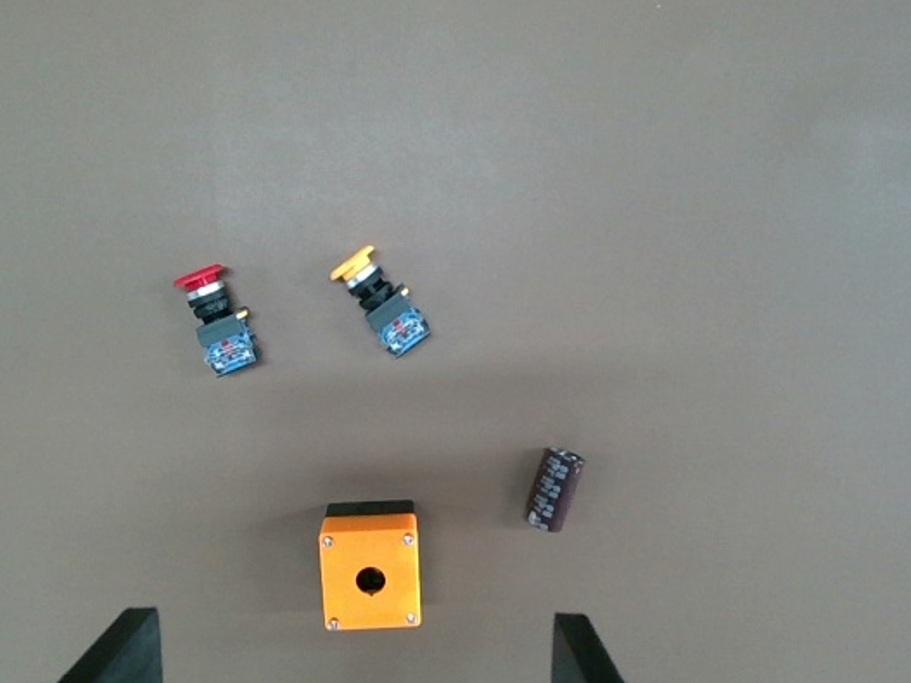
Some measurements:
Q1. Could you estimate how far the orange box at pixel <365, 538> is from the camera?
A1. Estimated at 49 centimetres.

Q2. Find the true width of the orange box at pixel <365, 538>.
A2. 7 centimetres, roughly.

